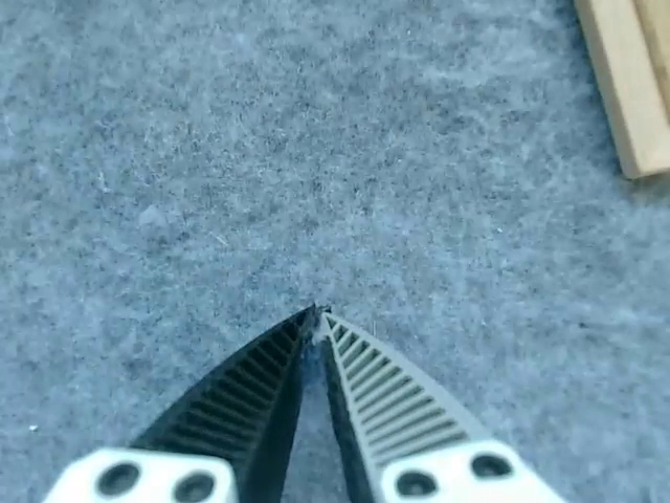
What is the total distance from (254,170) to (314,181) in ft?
0.057

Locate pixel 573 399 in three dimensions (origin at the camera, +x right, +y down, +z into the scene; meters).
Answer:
(0.060, 0.037, 0.119)

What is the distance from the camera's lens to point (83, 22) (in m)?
0.145

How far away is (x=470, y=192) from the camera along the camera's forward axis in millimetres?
125

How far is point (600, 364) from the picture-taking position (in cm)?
11.8

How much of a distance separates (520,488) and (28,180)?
0.151 metres

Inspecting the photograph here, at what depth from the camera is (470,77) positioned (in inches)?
5.01

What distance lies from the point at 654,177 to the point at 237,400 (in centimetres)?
11.4

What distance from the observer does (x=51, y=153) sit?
14.3 cm

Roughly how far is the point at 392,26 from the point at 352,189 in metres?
0.046

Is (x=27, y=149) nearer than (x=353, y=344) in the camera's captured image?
No

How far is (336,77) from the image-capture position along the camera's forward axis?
0.131 meters

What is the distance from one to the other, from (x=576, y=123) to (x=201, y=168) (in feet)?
0.333

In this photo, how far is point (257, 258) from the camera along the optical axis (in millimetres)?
131

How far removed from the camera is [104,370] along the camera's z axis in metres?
0.135

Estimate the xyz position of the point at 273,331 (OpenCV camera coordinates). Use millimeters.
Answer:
(-15, 19, 116)

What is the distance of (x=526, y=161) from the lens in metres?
0.124

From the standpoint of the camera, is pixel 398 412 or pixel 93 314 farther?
pixel 93 314

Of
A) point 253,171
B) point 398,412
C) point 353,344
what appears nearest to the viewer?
point 398,412

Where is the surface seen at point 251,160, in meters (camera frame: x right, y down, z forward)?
(-0.023, -0.026, 0.133)

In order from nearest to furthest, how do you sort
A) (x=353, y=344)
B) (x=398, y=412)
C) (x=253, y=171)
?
1. (x=398, y=412)
2. (x=353, y=344)
3. (x=253, y=171)

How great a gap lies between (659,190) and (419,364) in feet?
0.244
